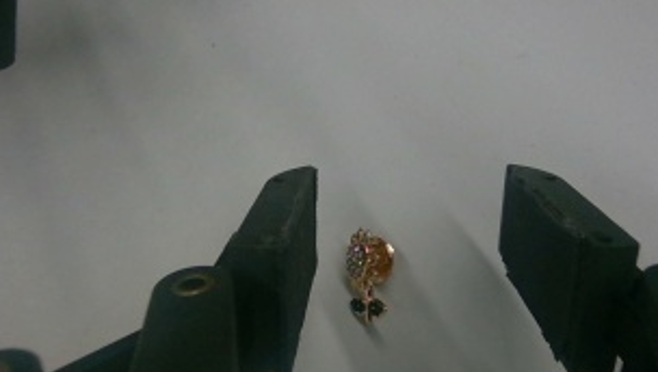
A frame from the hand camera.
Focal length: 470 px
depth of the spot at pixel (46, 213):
15 cm
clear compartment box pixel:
no clear compartment box in this image
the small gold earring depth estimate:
11 cm
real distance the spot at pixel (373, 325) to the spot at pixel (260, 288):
5 cm
